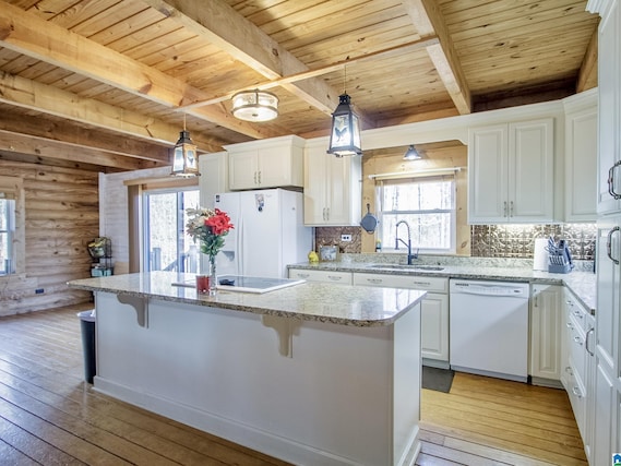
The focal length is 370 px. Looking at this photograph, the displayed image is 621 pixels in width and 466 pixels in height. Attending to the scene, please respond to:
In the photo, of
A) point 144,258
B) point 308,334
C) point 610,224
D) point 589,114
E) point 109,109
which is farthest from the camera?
point 144,258

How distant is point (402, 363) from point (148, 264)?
18.5 feet

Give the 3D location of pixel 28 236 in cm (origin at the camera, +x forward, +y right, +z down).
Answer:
(573, -451, 5)

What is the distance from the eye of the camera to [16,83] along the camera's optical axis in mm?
3011

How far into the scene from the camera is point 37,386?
297cm

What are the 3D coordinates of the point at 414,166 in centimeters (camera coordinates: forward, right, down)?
(408, 113, -73)

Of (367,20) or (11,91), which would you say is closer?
(367,20)

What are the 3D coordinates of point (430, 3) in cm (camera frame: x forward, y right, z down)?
(202, 64, -124)

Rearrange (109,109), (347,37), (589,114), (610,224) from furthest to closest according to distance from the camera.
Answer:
(109,109) → (589,114) → (347,37) → (610,224)

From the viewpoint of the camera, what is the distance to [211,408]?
238cm

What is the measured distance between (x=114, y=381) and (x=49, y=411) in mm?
441

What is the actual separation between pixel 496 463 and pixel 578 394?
657 mm

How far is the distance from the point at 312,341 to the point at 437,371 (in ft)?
6.13

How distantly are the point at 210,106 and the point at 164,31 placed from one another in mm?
1244

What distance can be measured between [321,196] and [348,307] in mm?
2511

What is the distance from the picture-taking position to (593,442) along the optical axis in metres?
1.82

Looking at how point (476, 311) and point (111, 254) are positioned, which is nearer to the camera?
point (476, 311)

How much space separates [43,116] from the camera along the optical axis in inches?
160

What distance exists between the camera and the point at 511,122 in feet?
11.0

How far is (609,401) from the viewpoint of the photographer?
1483 millimetres

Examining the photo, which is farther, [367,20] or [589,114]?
[589,114]

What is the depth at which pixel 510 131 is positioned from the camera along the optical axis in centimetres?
337

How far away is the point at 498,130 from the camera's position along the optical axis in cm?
342
